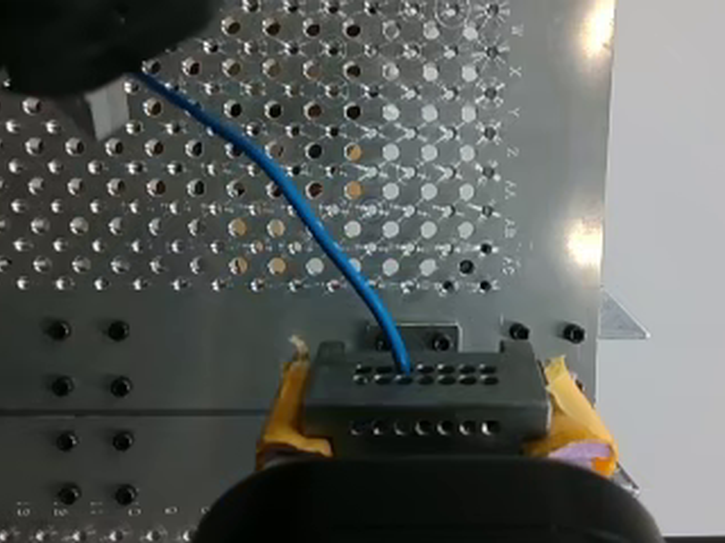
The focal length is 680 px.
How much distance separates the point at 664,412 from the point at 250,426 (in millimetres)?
240

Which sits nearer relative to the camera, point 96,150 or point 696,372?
point 96,150

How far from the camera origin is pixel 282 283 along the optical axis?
1.190 ft

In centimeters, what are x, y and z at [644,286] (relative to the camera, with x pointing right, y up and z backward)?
(15.9, -0.8, -37.6)

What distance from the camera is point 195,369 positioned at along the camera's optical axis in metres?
0.370

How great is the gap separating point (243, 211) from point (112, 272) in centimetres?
7.6

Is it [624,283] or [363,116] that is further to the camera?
[624,283]

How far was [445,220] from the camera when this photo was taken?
35.5cm

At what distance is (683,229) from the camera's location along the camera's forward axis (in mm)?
371

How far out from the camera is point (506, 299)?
0.358m

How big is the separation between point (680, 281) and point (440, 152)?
157mm

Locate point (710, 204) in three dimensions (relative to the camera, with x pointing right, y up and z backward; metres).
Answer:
(0.193, 0.037, -0.368)

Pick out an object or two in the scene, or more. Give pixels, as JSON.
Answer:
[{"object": "black connector", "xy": [418, 397]}, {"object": "blue cable", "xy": [304, 213]}]

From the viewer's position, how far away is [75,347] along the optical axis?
0.372 metres

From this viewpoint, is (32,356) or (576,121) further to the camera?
(32,356)

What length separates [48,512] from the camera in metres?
0.382

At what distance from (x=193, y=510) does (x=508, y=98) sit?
0.910ft

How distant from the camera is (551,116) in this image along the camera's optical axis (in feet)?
1.138
